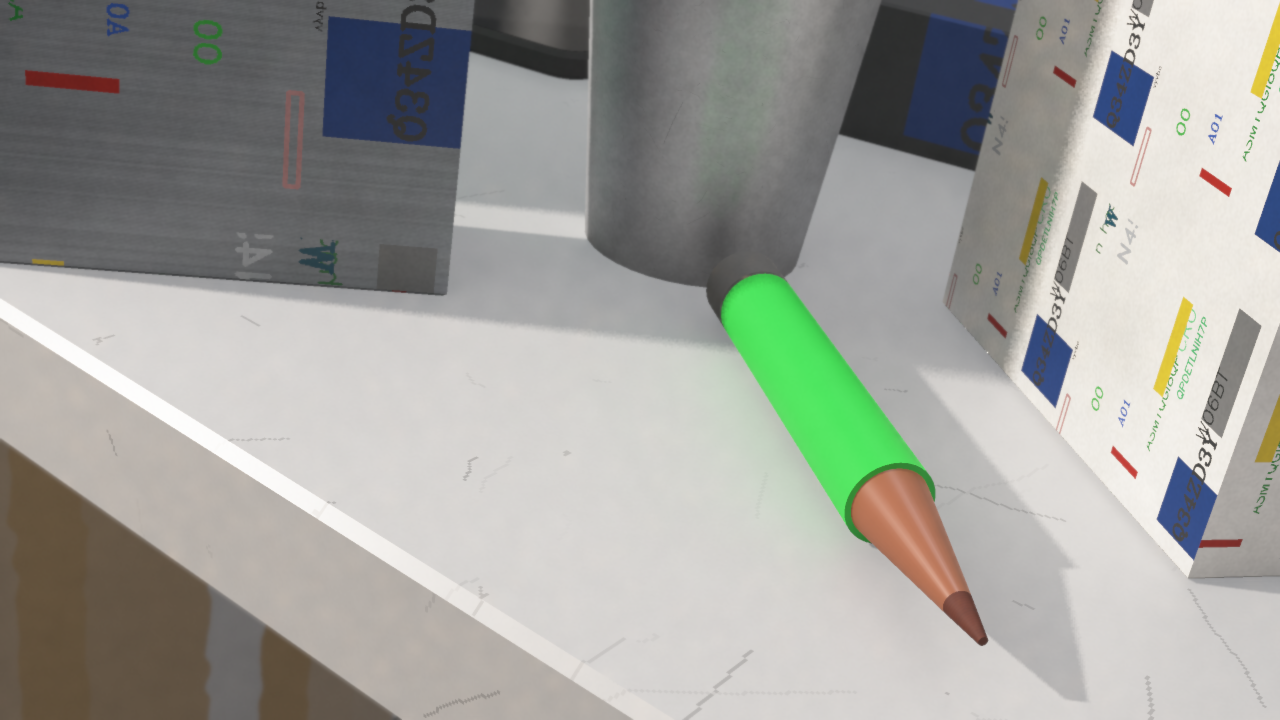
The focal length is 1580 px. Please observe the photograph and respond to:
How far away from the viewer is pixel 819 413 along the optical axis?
0.262 m

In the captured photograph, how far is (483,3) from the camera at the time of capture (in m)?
0.473

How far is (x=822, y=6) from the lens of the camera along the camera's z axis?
11.90 inches

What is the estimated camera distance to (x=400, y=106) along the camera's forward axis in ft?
0.955

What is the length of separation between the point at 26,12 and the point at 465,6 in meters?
0.076

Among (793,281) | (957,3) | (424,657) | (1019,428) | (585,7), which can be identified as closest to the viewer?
(424,657)

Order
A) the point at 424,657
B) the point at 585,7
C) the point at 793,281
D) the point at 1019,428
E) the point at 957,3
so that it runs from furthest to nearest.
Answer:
the point at 585,7 → the point at 957,3 → the point at 793,281 → the point at 1019,428 → the point at 424,657

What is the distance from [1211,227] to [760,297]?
0.082 m

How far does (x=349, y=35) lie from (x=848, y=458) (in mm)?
117

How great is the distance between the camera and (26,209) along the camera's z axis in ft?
0.957

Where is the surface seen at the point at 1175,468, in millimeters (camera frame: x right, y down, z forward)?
(88, 18, 259)

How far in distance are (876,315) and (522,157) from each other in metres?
0.103

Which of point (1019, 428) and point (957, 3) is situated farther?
point (957, 3)

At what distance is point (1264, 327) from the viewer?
0.238 m

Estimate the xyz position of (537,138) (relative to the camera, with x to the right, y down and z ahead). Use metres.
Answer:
(-0.026, -0.056, 0.399)

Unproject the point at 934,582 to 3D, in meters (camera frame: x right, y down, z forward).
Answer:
(0.043, 0.032, 0.229)

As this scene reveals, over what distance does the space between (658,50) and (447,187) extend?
0.049 meters

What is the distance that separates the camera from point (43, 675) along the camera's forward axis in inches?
44.41

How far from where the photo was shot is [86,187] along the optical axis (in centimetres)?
29.1

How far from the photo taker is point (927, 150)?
1.400 feet

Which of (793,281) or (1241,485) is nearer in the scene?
(1241,485)

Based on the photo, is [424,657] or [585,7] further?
[585,7]

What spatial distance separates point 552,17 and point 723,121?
0.173m
